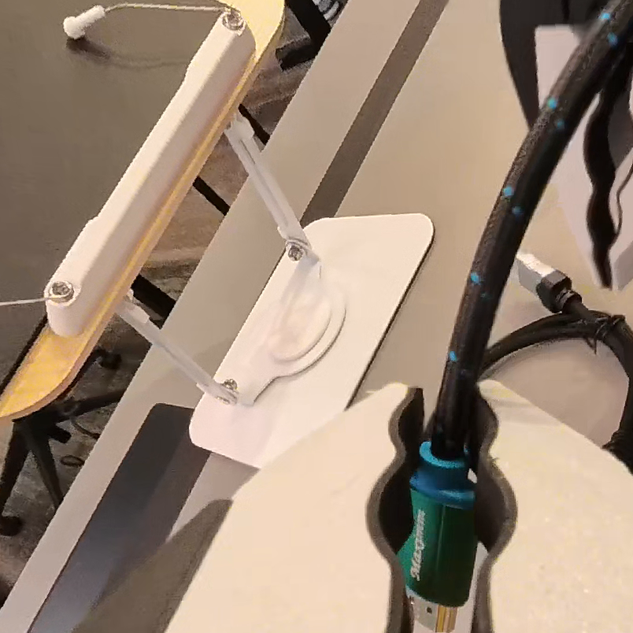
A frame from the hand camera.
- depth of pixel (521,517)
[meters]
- ~0.082m.
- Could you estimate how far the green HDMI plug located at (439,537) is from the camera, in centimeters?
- ~12.0cm.
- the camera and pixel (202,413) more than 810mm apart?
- Nope.
